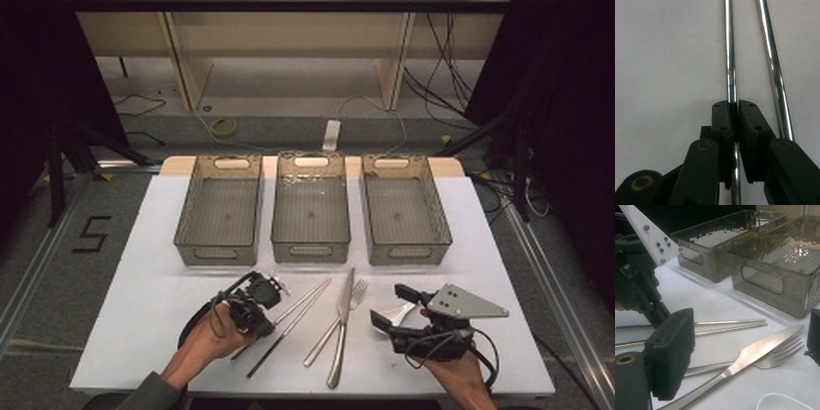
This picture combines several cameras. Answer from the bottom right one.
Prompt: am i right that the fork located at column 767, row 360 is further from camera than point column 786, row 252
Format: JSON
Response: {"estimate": false}

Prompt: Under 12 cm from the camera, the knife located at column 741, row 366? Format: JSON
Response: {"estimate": false}

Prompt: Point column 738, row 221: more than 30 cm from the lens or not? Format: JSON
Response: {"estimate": true}

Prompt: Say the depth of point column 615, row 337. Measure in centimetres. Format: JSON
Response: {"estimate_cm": 30.6}

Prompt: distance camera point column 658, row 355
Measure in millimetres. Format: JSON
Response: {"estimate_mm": 70}

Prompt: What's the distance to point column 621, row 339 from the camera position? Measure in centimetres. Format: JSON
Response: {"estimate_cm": 30.0}

